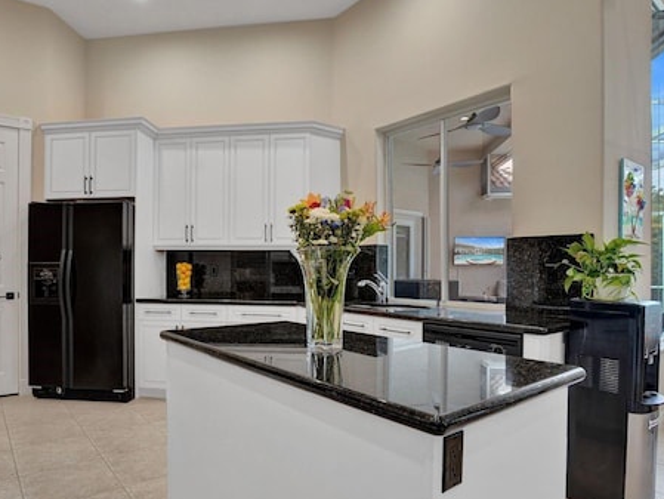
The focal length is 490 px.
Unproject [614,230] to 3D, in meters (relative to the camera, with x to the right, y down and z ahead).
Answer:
(1.64, -0.11, 3.06)

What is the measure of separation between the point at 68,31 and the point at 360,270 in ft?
12.5

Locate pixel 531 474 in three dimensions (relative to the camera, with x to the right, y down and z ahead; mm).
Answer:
(532, 606, 1373)

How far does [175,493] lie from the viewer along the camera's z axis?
207 centimetres

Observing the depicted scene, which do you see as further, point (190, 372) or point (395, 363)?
point (190, 372)

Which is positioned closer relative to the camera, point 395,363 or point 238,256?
point 395,363

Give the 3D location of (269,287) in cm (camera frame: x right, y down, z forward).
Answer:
(-63, 39, 492)

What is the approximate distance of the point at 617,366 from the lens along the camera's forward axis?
257cm

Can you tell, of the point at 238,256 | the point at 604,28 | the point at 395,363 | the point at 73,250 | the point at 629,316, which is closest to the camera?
the point at 395,363

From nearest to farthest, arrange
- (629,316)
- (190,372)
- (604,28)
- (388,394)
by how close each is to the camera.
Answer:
(388,394), (190,372), (629,316), (604,28)

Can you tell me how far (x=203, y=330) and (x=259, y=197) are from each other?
102 inches

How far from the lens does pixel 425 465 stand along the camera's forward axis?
1.08 m

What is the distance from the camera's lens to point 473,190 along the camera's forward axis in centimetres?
392

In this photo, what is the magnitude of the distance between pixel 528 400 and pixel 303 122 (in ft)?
11.8

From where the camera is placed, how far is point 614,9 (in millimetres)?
3152

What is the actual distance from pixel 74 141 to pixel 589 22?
411 centimetres

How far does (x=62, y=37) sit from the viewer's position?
4.78 metres

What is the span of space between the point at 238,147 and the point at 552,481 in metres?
3.85

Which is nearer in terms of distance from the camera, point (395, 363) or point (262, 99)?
point (395, 363)

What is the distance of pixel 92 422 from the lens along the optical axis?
363 centimetres

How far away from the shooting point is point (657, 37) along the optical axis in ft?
13.3

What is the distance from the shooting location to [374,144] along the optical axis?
4.51 metres

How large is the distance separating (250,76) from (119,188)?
5.82ft
